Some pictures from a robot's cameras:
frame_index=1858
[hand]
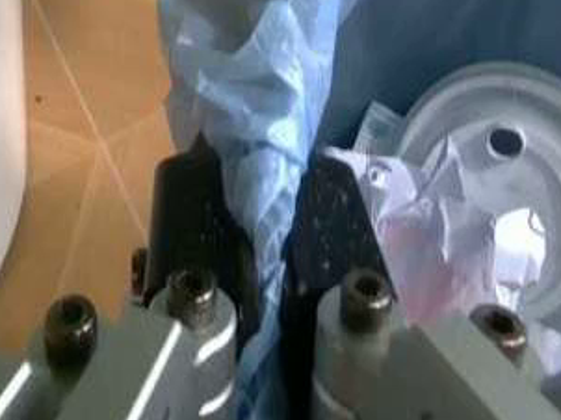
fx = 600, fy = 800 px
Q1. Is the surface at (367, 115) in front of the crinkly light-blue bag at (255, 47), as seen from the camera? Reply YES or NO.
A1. NO.

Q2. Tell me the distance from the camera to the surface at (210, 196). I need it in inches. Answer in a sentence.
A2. The camera sees the surface at (210, 196) at a depth of 4.3 inches.

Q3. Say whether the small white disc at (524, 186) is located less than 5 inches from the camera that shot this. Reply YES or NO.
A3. NO.

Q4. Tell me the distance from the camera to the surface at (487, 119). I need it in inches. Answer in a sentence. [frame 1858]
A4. From where the picture was taken, the surface at (487, 119) is about 9.7 inches away.

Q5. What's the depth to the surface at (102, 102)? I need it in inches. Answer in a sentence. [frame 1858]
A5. Along the camera's viewing axis, the surface at (102, 102) is 21.2 inches out.

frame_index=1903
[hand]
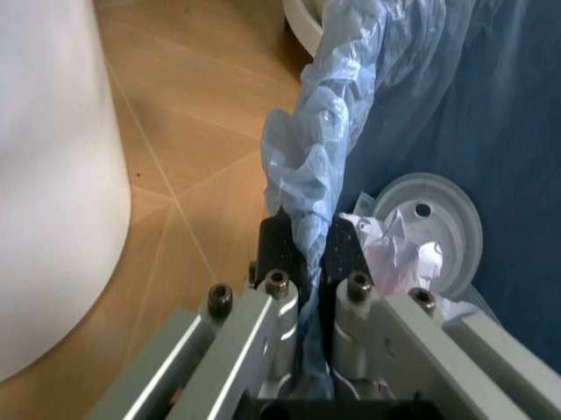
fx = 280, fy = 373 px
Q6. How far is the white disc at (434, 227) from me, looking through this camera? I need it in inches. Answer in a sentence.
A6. The camera sees the white disc at (434, 227) at a depth of 8.9 inches.

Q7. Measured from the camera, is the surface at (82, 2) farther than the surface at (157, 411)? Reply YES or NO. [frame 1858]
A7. YES.

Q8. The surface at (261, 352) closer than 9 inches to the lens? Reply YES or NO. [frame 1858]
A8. YES.

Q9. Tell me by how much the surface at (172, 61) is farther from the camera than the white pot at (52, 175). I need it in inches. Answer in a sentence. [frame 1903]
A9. The difference in camera distance, the surface at (172, 61) minus the white pot at (52, 175), is 14.0 inches.

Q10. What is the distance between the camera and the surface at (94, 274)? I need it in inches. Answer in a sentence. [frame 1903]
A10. Along the camera's viewing axis, the surface at (94, 274) is 13.5 inches out.

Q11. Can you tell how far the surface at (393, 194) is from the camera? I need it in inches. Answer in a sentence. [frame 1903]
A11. In camera coordinates, the surface at (393, 194) has a depth of 9.3 inches.

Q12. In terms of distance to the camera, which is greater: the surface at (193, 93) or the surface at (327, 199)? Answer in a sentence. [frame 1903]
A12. Seen from the camera, of the surface at (193, 93) and the surface at (327, 199) the further one is the surface at (193, 93).

